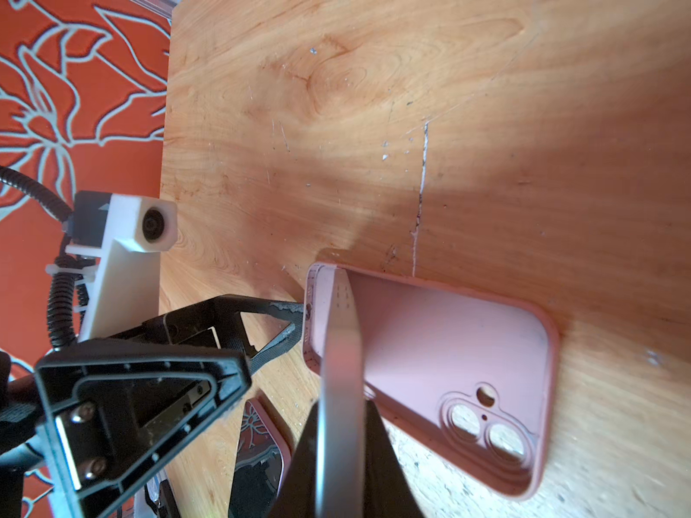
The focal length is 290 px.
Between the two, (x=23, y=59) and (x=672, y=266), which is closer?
(x=672, y=266)

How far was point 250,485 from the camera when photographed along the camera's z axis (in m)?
0.276

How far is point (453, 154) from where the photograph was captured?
143 mm

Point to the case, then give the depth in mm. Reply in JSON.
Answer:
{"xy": [432, 350], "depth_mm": 152}

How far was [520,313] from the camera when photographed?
12.4 cm

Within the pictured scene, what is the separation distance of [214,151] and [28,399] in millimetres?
272

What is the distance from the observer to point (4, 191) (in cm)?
43.7

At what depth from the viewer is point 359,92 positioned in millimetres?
186

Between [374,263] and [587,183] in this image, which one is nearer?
[587,183]

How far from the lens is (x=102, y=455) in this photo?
12.1 cm

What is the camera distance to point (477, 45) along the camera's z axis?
0.134 meters

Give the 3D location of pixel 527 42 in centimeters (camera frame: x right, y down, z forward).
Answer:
(7.6, -8.5, 12.0)

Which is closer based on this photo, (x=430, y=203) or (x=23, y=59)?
(x=430, y=203)

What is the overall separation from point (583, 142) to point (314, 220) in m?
0.159

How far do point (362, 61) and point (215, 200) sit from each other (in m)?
0.242

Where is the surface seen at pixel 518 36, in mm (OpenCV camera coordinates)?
(74, -90, 122)

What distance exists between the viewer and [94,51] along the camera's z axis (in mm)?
463

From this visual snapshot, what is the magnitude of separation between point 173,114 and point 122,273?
0.411 metres

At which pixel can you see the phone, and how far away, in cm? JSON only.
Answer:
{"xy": [257, 471], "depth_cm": 26.5}
